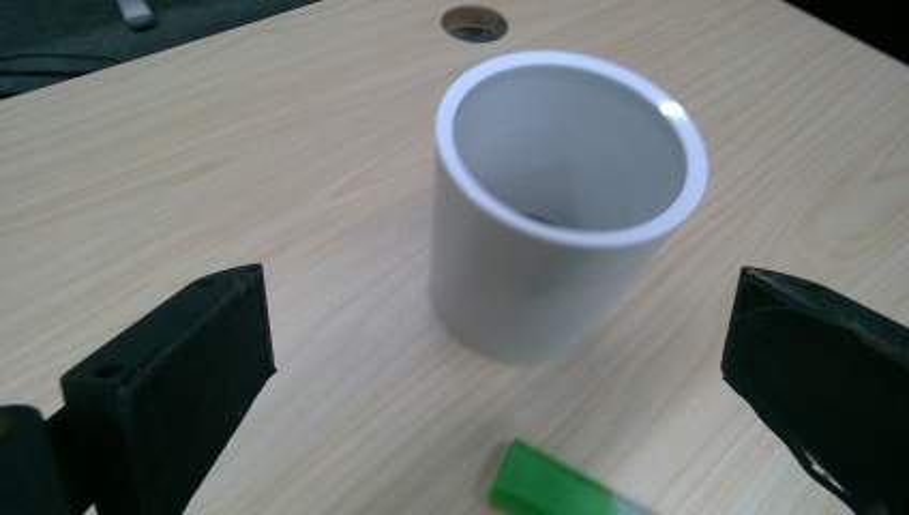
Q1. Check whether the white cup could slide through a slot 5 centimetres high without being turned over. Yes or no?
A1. No

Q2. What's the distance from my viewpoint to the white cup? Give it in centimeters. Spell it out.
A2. Twenty centimetres

